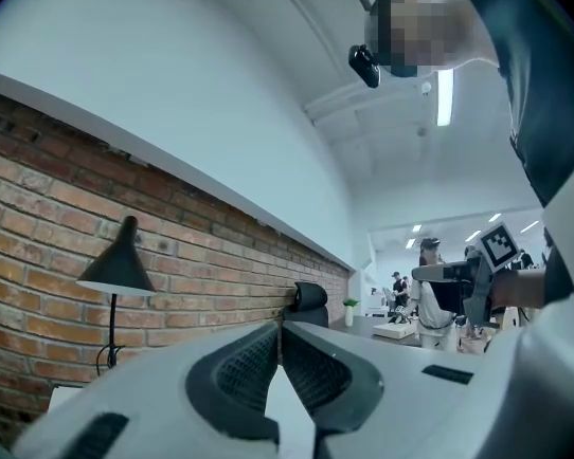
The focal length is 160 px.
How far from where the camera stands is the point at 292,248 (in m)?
1.110

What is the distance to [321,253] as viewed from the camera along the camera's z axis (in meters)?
1.366

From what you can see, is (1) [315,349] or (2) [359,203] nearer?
(1) [315,349]

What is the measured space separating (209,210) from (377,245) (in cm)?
537.2

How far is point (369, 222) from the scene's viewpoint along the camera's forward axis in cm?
258.9

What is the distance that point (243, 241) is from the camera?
0.733 meters

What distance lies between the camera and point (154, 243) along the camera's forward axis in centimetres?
40.5

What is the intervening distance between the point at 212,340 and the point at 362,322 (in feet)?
6.434

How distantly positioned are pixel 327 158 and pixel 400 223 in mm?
1569

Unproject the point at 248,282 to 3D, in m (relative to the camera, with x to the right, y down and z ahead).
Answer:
(-0.181, 0.252, 0.710)

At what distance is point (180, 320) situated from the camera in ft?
1.359

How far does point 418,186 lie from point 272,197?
2817 mm

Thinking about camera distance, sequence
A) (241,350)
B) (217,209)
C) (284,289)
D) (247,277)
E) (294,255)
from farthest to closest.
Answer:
(294,255) > (284,289) > (247,277) > (217,209) > (241,350)

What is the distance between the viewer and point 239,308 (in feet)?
2.088

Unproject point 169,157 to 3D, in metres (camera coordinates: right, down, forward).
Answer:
(-0.332, -0.217, 0.377)

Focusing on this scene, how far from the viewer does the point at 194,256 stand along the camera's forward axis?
51.6 centimetres

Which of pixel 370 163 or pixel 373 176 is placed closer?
pixel 370 163

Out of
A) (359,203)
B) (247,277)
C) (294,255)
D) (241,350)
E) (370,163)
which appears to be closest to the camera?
(241,350)

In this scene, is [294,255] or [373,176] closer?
[294,255]

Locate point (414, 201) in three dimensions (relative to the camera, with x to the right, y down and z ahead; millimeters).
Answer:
(2091, -492, 2257)

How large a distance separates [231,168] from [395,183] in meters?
2.959

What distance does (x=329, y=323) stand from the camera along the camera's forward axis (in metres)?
1.485

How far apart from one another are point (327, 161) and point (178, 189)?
1.757 m
